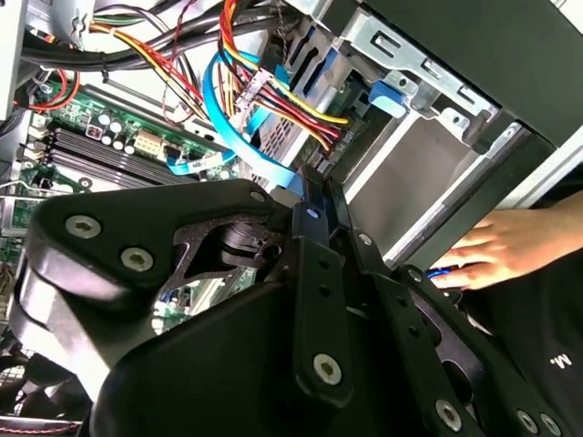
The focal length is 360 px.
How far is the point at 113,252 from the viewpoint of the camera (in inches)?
2.70

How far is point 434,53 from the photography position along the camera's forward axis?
136mm

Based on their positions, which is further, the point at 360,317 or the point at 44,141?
the point at 44,141

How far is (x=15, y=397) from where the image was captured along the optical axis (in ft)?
1.009

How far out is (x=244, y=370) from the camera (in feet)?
0.215

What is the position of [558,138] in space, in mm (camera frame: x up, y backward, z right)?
(37, -168, 126)

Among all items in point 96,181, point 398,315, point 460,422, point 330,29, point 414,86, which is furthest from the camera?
point 96,181

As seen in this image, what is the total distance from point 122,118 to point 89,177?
0.223 feet

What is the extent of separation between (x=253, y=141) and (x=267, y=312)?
0.619ft

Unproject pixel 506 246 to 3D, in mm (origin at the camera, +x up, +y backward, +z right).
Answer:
(-35, -424, 257)

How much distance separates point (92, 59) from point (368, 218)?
0.706 ft

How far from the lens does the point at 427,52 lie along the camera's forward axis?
0.453 feet

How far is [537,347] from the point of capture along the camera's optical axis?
0.568 metres

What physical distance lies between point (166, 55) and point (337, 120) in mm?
128

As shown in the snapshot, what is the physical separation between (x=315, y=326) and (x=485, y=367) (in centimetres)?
5.2

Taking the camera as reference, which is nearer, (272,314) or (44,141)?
(272,314)

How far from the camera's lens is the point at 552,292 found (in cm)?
55.7

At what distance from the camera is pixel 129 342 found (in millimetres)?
68

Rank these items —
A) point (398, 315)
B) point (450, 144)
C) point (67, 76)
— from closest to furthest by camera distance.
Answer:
point (398, 315) → point (450, 144) → point (67, 76)

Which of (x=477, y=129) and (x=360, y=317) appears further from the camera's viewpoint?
(x=477, y=129)

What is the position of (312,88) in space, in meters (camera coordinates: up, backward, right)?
(0.068, -0.190, 0.012)

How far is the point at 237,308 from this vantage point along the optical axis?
0.255 feet

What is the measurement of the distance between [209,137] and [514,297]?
0.577 meters
